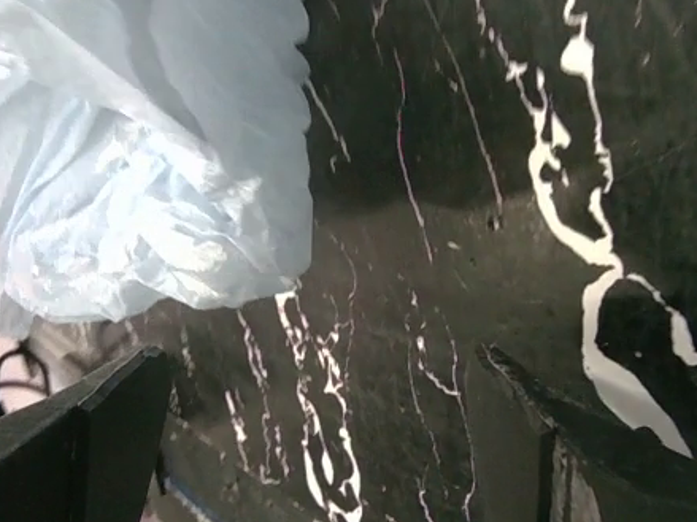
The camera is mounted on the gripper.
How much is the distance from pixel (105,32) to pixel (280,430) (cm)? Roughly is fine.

I'd say 21 cm.

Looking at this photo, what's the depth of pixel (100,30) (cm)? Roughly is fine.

About 12 cm.

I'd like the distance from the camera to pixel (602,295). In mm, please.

It's about 142 mm away.

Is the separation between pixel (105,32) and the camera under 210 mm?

yep

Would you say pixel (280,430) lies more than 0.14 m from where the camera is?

yep

